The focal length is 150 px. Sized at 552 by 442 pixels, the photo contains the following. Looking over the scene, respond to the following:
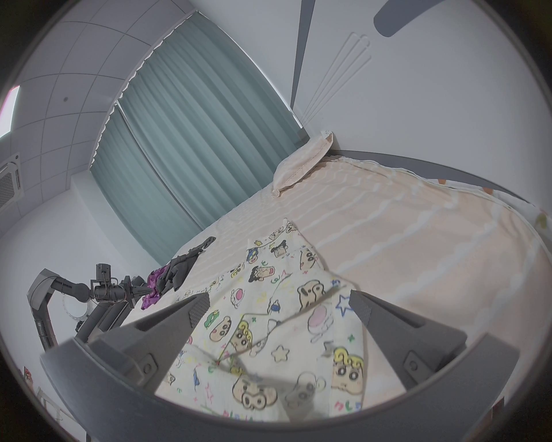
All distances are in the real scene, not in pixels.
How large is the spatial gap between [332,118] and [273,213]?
1.478 feet

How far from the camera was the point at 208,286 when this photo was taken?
394 mm

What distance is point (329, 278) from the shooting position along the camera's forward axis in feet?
0.595

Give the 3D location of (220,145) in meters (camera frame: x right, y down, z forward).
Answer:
(-0.618, -0.844, 1.490)

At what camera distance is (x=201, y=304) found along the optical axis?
0.265ft

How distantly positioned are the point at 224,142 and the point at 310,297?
1.733 m

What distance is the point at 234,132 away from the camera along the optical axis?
1.432m

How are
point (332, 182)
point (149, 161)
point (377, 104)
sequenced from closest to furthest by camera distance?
point (377, 104), point (332, 182), point (149, 161)

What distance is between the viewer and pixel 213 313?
285 mm

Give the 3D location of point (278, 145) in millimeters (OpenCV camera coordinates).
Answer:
(28, -819, 1504)

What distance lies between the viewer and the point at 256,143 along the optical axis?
149.3cm

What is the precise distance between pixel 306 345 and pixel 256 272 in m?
0.188

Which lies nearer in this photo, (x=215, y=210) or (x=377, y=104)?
(x=377, y=104)

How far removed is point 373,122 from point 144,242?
330.2cm

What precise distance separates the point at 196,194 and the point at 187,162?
0.418 meters

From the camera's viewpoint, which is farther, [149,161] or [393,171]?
[149,161]

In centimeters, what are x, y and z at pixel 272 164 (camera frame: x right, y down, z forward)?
(-3.8, -63.2, 159.3)

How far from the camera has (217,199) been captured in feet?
5.821

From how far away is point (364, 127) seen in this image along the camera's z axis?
33.6 cm

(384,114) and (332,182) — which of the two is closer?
(384,114)

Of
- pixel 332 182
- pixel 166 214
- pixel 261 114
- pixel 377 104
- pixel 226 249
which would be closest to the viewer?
pixel 377 104

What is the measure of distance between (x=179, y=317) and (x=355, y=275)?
0.202 meters

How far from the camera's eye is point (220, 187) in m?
1.706
